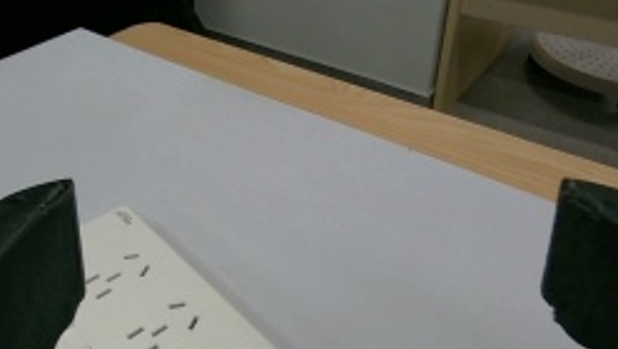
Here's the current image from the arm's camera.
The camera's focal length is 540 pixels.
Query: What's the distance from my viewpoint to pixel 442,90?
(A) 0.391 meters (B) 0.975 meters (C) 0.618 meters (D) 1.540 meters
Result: D
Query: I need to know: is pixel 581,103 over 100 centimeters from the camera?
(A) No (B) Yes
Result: B
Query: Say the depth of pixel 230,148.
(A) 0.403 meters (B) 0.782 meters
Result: A
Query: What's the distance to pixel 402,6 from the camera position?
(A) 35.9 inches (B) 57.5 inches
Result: B
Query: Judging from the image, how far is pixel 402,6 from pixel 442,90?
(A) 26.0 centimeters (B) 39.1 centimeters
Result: A
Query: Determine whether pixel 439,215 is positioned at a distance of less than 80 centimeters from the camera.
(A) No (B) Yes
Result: B
